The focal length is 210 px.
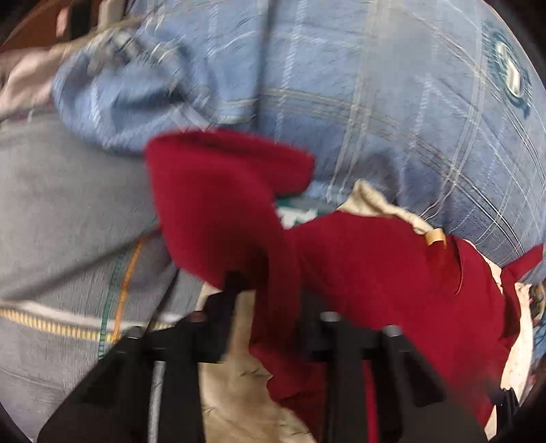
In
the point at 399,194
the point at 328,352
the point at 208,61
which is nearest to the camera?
the point at 328,352

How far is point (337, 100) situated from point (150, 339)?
0.238 metres

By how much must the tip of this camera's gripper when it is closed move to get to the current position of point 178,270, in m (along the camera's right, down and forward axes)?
(-0.067, 0.003, 0.025)

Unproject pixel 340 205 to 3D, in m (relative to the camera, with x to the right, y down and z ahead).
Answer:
(0.098, -0.022, 0.255)

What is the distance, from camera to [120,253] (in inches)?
4.48

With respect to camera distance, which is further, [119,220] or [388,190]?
[388,190]

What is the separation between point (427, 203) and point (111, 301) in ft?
1.120

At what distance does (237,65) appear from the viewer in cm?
16.5

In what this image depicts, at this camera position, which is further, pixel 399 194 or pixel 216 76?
pixel 399 194

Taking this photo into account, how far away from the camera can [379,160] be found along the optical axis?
19.6 centimetres

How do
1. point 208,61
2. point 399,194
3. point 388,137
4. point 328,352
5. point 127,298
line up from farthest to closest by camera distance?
point 399,194 > point 388,137 > point 208,61 > point 127,298 > point 328,352

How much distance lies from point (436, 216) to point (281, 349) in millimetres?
281

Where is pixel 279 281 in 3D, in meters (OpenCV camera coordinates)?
(0.007, 0.027, 0.092)

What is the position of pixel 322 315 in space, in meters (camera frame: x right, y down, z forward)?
(0.024, 0.037, 0.076)

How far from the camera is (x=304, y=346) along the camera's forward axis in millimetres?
64

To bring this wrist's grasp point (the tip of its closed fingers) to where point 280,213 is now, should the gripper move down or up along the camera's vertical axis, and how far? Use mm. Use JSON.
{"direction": "up", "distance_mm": 46}

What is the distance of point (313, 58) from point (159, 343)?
0.254 metres

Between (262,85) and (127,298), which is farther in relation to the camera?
(262,85)

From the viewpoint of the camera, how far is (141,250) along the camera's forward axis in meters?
0.127

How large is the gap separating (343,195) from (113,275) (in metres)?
0.254

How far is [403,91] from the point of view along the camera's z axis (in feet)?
0.497

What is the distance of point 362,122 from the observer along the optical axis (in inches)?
7.19

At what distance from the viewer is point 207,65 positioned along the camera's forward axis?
0.504 ft

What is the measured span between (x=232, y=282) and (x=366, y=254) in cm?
12.1

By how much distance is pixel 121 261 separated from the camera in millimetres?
113

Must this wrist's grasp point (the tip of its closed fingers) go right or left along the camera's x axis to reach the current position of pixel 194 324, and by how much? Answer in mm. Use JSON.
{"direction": "left", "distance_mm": 26}

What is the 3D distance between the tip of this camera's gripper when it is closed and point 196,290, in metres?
0.072
